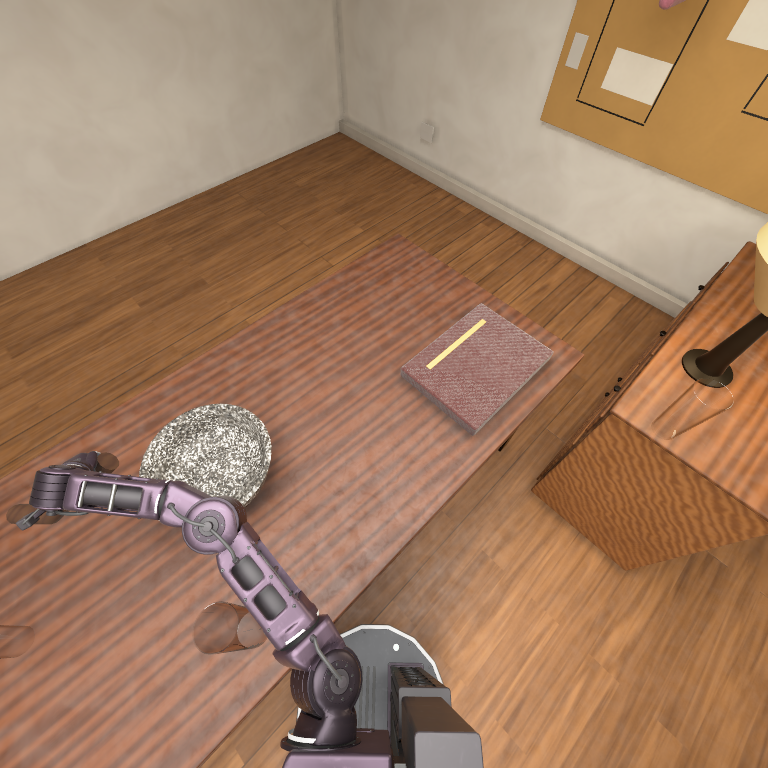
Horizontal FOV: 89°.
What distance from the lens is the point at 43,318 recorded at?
8.390 feet

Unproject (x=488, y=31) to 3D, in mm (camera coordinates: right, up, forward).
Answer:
(664, 2239, 2483)

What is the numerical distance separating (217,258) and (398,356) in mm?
2088

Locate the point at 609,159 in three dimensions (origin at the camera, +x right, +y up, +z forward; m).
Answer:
(1.393, 1.387, 2.415)

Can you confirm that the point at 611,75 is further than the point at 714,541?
Yes

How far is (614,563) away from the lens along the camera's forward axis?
5.906 ft

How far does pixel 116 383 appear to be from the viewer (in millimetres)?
2294

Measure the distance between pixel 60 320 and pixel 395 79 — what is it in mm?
3087

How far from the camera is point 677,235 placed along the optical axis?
239.1 cm

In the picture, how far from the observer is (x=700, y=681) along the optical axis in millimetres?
1568

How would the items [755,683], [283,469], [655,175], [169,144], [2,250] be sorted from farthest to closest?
[169,144], [2,250], [655,175], [755,683], [283,469]

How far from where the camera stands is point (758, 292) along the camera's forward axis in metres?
1.06

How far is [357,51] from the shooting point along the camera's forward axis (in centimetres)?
329.2

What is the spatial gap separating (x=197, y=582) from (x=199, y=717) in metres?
0.29

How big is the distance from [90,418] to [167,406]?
121.9 centimetres

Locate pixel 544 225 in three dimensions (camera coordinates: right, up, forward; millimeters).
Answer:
(1228, 1212, 2990)

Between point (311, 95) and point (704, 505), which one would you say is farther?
point (311, 95)

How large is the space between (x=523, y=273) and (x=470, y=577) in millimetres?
2089

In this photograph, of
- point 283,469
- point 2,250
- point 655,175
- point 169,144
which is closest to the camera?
point 283,469

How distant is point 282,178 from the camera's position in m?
3.47

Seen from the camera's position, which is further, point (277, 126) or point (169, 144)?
point (277, 126)

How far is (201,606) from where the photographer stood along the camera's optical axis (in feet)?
3.35

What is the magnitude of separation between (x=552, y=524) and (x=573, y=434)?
0.49 meters
